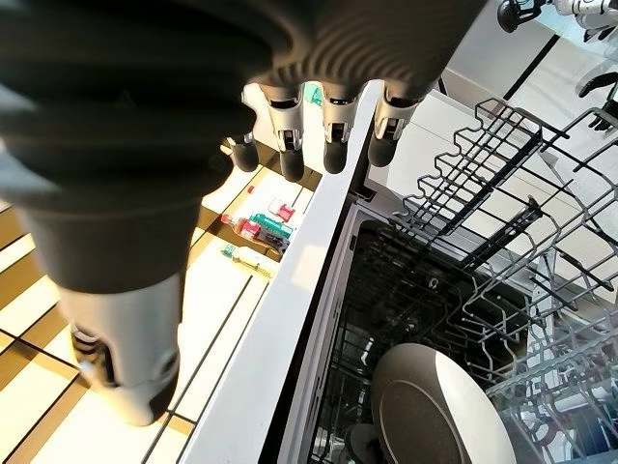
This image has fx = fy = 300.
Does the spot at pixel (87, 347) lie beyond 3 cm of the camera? yes
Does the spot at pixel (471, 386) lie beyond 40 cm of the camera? no
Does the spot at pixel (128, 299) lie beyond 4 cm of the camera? yes
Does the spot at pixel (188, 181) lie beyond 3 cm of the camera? yes
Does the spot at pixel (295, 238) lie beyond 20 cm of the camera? yes
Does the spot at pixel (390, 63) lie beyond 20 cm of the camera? no
